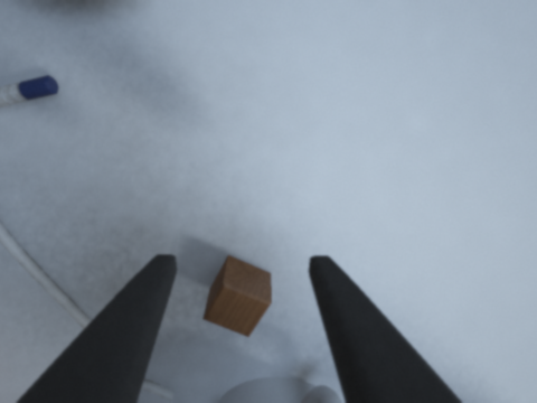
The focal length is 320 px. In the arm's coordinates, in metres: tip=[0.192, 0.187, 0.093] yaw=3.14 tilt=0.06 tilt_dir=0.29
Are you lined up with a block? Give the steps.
Block: at (238, 297)
Where the gripper would land: (250, 189)
Gap right in the image ≈ -0.004 m
Gap up in the image ≈ -0.045 m
Image right, in the arm's axes = (cos(yaw), sin(yaw)) = (cos(3.14), sin(3.14)) = (-1.000, 0.002)
Image up, in the arm's axes = (-sin(yaw), cos(yaw)) = (-0.002, -1.000)
Move = gap right · image right + gap up · image up = -0.004 · (-1.000, 0.002) + (-0.045) · (-0.002, -1.000) = (0.004, 0.045) m
Goal = tip + move = (0.192, 0.187) + (0.004, 0.045) = (0.196, 0.232) m
Distance to move = √(0.004² + 0.045²) = 0.045 m
Lined up (within 0.02 m)? 0.045 ≥ 0.02, so no
